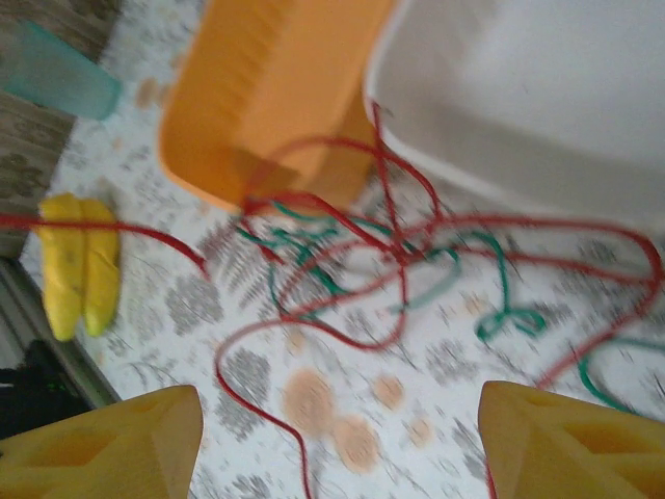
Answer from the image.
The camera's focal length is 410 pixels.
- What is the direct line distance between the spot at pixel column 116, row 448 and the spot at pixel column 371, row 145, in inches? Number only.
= 8.2
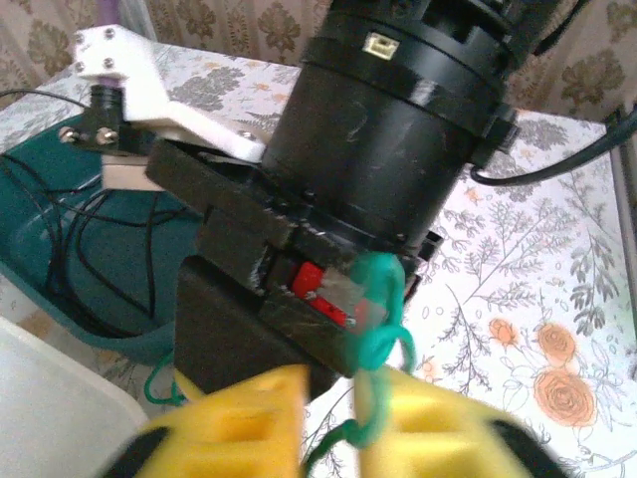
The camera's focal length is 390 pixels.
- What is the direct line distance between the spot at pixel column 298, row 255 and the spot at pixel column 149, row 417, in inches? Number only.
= 9.2
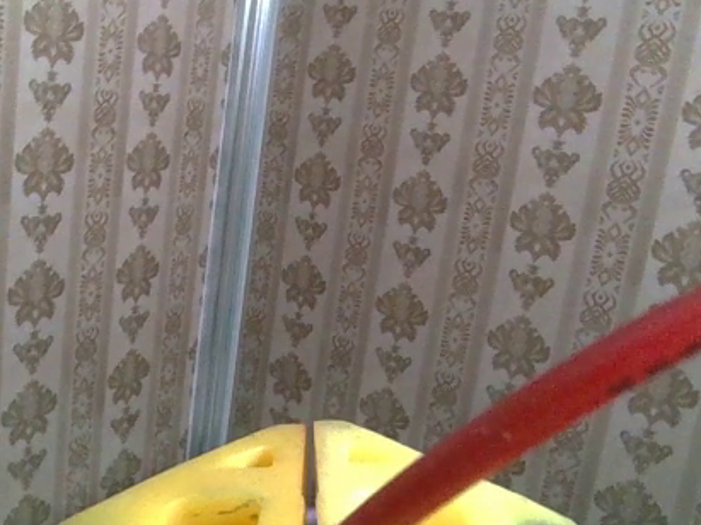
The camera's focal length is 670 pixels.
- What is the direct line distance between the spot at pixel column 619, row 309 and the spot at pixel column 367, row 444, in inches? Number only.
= 26.2
